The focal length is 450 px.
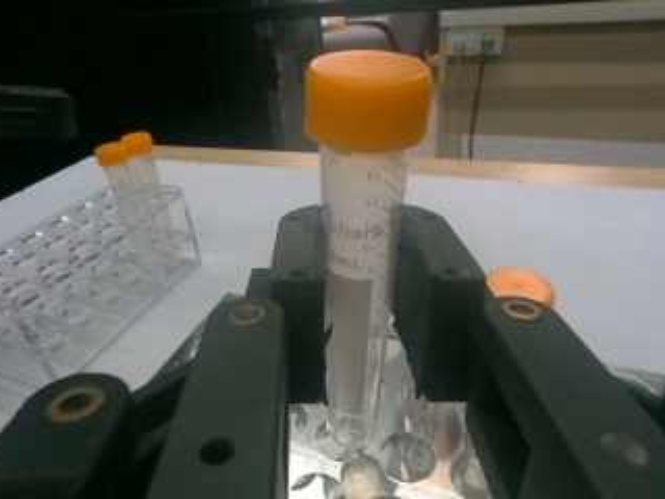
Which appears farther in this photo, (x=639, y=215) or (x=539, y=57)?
(x=539, y=57)

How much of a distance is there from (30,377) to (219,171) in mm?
346

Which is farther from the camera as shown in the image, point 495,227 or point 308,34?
point 308,34

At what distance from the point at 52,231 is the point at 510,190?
0.413 meters

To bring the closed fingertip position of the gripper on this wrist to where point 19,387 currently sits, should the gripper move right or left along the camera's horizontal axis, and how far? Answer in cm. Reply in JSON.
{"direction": "left", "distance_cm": 21.0}

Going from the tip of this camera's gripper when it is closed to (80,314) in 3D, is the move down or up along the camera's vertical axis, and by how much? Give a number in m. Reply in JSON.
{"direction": "down", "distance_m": 0.036}

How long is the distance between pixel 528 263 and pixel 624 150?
2.092 m

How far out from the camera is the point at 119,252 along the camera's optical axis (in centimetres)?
31.6

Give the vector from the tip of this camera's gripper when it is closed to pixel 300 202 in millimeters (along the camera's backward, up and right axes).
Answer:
(-370, 56, -42)

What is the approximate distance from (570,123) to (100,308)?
156.8 centimetres

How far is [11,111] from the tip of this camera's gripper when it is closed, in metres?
0.232

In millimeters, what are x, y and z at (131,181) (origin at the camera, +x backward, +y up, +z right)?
(-325, 49, -146)

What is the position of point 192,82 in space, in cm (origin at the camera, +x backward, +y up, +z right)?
(-147.2, 55.0, -46.0)

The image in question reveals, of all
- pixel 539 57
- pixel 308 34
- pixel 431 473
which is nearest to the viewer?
pixel 431 473

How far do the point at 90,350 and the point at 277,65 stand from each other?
1.527 meters

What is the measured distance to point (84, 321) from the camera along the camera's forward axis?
298 millimetres

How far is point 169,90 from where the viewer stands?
4.828 feet

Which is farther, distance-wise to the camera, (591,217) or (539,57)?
(539,57)

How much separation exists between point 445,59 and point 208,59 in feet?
2.574

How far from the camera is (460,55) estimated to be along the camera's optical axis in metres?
1.493

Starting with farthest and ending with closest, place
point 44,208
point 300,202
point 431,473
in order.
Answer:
point 44,208 → point 300,202 → point 431,473

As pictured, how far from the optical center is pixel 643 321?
294 millimetres

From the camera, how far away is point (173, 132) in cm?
153.5

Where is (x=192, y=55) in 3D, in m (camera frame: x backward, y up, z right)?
(-1.433, 0.622, -0.449)

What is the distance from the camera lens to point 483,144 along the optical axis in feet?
6.554

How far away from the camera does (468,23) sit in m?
1.434

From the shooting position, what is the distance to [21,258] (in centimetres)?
29.5
